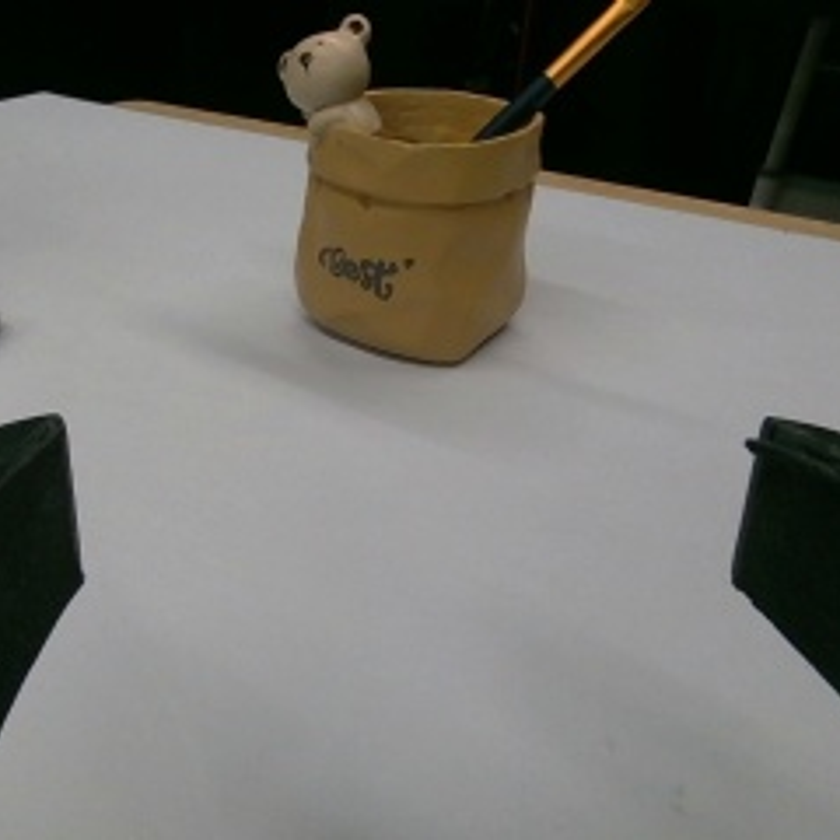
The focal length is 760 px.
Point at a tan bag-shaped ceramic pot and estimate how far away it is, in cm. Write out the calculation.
Pixel: (407, 264)
Opposite edges: (304, 211), (523, 236)
Apparent size = sqrt((523 - 304)^2 + (236 - 211)^2) = 220 px
Real size ≈ 7.6 cm
Depth = focal length * real size / apparent size = 760 * 7.6 / 220 = 26.3 cm
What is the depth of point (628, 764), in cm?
14.6
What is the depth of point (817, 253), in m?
0.35
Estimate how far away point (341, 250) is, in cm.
26.1
